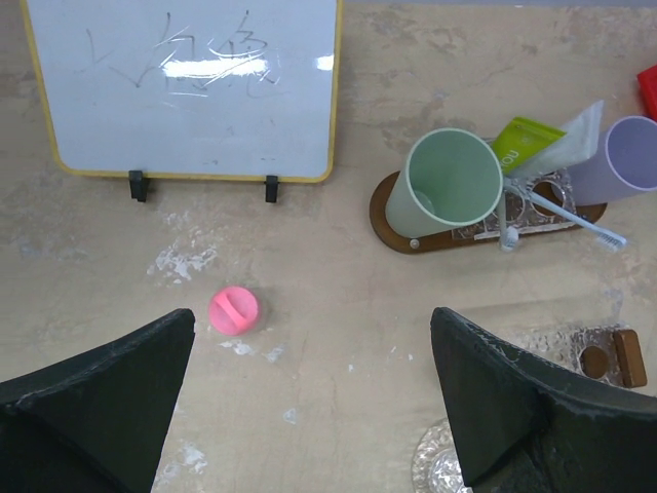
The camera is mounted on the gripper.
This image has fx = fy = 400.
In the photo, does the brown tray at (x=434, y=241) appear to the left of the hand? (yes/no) no
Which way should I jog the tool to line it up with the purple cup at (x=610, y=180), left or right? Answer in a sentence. To reach the purple cup at (x=610, y=180), the hand has to go right.
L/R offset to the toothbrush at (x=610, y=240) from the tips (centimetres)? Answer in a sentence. The arm's lateral step to align the jaws with the toothbrush at (x=610, y=240) is 25.6 centimeters to the right.
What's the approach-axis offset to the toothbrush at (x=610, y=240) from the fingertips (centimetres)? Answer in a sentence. Depth-wise, along the approach, the toothbrush at (x=610, y=240) lies in front of the fingers by 16.1 centimeters.
